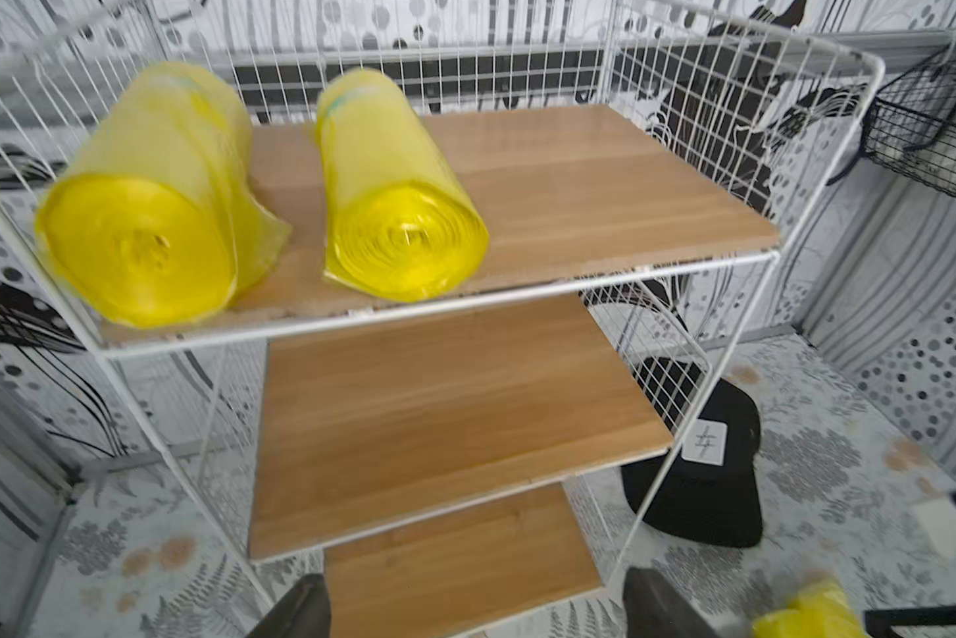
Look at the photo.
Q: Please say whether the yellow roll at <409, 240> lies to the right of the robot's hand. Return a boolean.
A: false
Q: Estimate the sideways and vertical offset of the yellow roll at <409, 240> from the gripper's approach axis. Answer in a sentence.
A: The sideways and vertical offset from the gripper's axis to the yellow roll at <409, 240> is 2.3 cm to the left and 4.4 cm up.
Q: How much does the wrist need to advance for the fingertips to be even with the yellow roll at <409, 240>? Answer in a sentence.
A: For the fingertips to be even with the yellow roll at <409, 240>, the arm must advance 9.7 cm.
